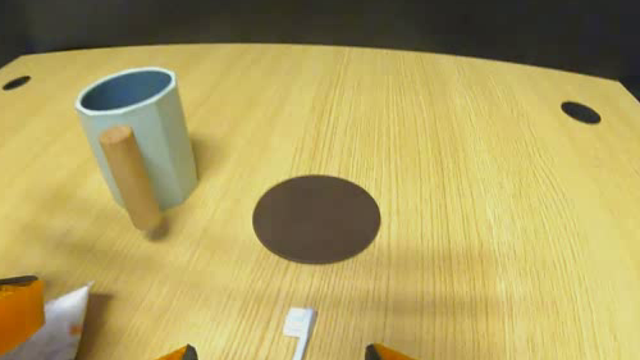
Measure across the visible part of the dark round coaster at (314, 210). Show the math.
Physical size ~ 8.3 cm
Edges: (252, 219), (379, 219)
Apparent size = 379 - 252 = 127 px
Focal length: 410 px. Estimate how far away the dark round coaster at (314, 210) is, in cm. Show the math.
Depth = focal length * physical size / apparent size = 410 * 8.3 / 127 = 26.8 cm
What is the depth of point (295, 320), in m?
0.20
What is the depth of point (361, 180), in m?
0.30
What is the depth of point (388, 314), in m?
0.20
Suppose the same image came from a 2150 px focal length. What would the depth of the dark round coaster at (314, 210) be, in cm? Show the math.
Depth = focal length * physical size / apparent size = 2150 * 8.3 / 127 = 140.5 cm
